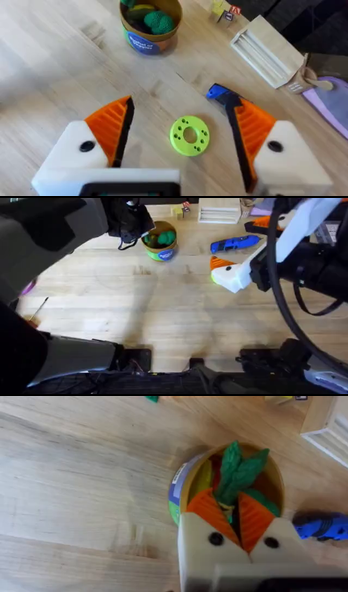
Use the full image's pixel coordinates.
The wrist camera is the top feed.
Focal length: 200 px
So how far away from us is the screwdriver near (222, 93) in this picture? Round it. Tell me briefly. -> I'd estimate 48 cm.
From this vantage point, how far off is the lime-green round disc near (189, 135)? Round it. Tell me briefly. -> Roughly 45 cm from the viewpoint.
The point at (287, 61) closer than the point at (15, 44)? Yes or no? -> No.
What distance is the point at (88, 18) from the camera at? Round it. Tell me briefly. -> 50 cm.
Measure the screwdriver near (222, 93) to the lime-green round disc near (189, 135), straight line. Round it. Tell me briefly. -> They're about 13 cm apart.
Camera-to-point at (126, 89) range? Round it. Tell me briefly. -> 46 cm from the camera.
hey which is further back, the point at (192, 71) or the point at (25, 106)
Tell me briefly. -> the point at (192, 71)
